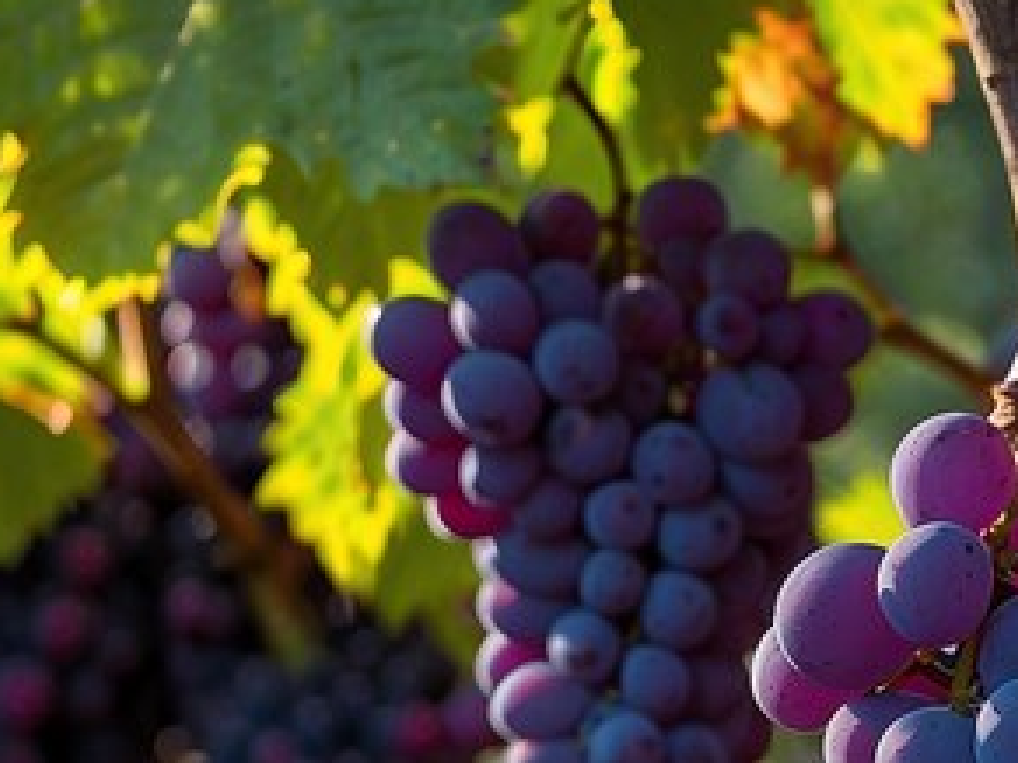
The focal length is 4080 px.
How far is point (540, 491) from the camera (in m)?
0.738
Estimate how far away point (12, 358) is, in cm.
97.9
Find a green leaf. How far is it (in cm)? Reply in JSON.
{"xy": [355, 477], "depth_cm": 91.1}
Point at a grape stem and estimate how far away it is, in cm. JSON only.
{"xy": [599, 131], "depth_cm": 75.7}
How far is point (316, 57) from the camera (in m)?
0.698
